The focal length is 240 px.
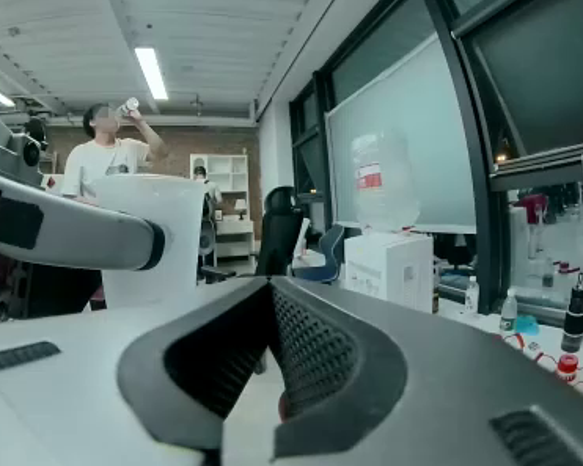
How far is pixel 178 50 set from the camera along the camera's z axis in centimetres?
204.7

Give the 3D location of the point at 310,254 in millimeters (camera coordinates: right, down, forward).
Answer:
(219, 259, 2824)

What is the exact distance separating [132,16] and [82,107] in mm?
2643

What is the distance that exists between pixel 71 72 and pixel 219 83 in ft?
7.208

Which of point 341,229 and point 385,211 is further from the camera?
point 341,229

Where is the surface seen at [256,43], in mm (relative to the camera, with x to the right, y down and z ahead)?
(-387, -2164, 2121)

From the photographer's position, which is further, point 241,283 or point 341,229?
point 341,229

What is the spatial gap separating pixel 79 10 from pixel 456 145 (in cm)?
333.9

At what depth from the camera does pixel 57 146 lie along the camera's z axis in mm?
2931

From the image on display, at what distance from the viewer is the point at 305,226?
2.389m

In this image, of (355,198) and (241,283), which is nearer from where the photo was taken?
(241,283)

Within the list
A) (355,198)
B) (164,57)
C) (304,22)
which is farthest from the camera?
(164,57)

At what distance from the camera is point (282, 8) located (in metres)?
1.603

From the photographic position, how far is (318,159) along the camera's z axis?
2858 millimetres

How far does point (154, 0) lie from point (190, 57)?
3.249 feet

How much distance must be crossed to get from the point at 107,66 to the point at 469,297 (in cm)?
412.3

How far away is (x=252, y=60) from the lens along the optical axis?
97.08 inches

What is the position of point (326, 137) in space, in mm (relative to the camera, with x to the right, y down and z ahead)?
(413, -1084, 2546)

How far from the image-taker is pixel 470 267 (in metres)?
1.347

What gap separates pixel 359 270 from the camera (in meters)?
1.088

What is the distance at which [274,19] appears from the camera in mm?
1746

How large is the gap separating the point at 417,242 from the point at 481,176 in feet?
1.687

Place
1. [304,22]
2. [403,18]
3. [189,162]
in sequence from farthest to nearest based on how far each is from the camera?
[189,162] > [304,22] > [403,18]
